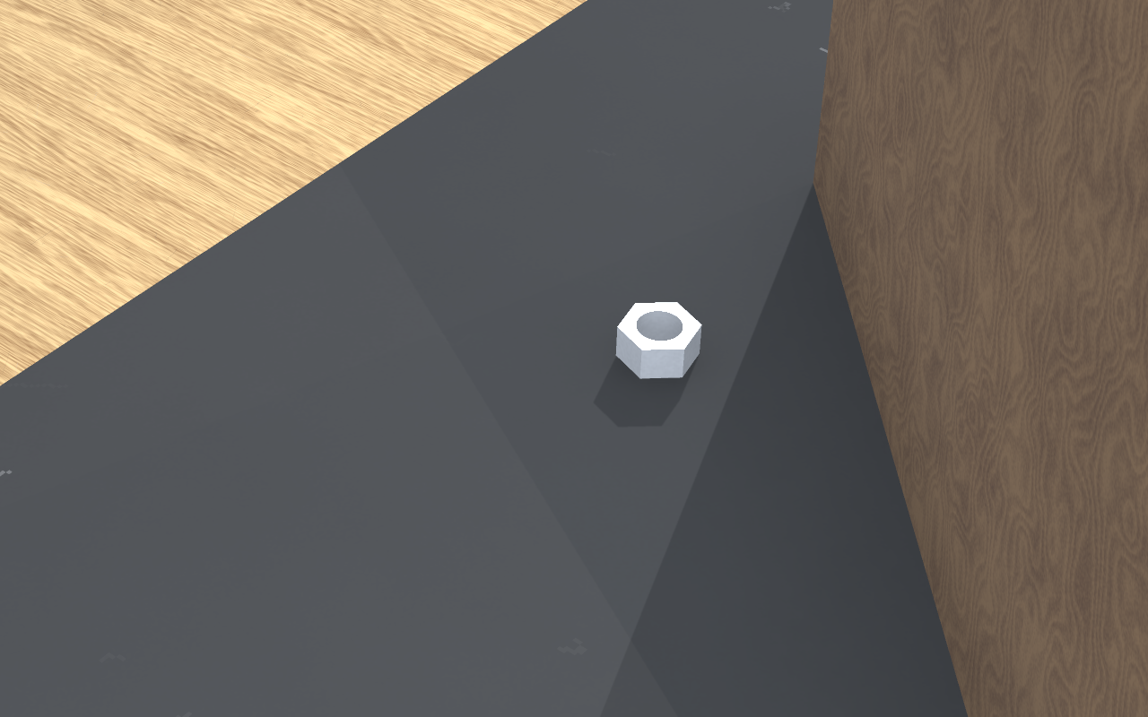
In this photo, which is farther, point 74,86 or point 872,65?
point 74,86

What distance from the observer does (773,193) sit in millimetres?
484

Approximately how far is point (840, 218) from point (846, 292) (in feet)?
0.045

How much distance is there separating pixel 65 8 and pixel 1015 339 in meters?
1.772

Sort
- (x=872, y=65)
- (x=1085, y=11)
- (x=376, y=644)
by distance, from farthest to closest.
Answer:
(x=872, y=65) → (x=376, y=644) → (x=1085, y=11)

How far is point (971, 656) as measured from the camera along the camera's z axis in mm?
380

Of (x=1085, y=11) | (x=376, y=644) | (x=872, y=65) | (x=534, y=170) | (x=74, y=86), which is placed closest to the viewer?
(x=1085, y=11)

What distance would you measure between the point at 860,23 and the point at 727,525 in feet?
0.302

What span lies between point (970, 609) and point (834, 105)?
120 millimetres

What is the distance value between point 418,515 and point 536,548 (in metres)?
0.021

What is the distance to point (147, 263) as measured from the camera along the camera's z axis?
1787 millimetres

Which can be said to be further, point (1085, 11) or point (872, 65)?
point (872, 65)

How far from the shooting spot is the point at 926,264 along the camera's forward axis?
39.7cm

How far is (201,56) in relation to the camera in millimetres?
1987

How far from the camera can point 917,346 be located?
0.406m

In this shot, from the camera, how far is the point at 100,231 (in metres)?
1.812

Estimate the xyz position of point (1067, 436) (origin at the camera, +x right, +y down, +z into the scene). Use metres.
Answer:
(0.063, 0.010, 0.325)

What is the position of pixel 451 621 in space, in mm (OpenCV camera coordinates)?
(-19, 41, 396)

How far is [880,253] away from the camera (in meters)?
0.430

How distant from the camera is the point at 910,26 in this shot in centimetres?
40.1

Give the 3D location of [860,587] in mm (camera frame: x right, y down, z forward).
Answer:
(46, 37, 404)

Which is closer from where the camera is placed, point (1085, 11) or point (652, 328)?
point (1085, 11)

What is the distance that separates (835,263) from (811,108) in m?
0.050
